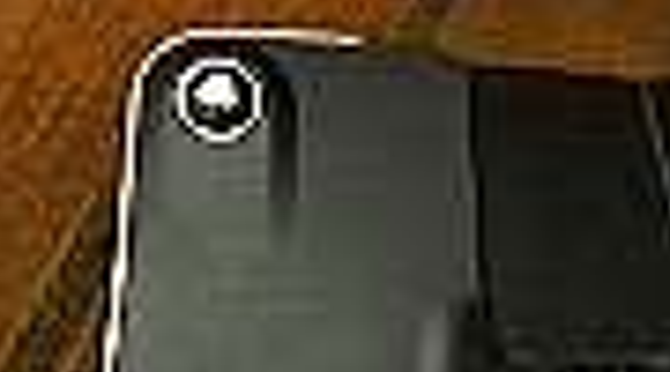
Range to point (219, 338)? (Unit: m) A rough figure will do. Reply in plain English.
The camera depth at point (219, 338) is 0.41 m.
Where along the depth axis is point (368, 167), counting from the camera? (Unit: m) A rough figure will do. Reply in plain English.
Point (368, 167) lies at roughly 0.45 m from the camera.
How far into the scene is point (256, 182), counting from the camera? (Unit: m) A rough figure will do. Reply in plain English.
Point (256, 182) has a depth from the camera of 0.44 m.
